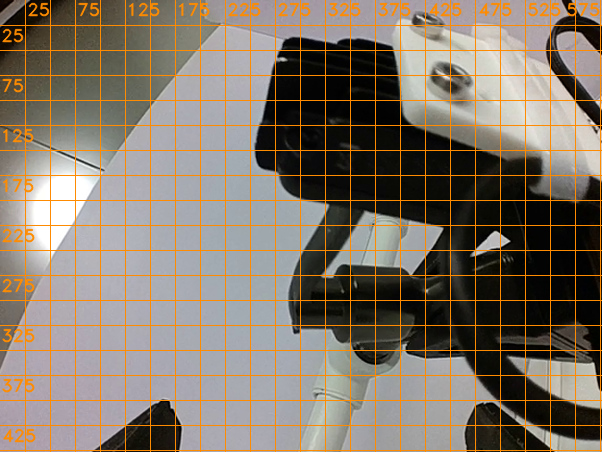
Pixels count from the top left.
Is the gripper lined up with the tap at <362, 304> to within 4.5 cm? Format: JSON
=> {"result": true}
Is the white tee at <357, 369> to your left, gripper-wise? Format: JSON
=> {"result": false}
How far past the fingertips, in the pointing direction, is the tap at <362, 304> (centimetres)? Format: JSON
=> {"result_cm": 4.0}
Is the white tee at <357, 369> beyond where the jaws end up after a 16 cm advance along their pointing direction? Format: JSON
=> {"result": false}
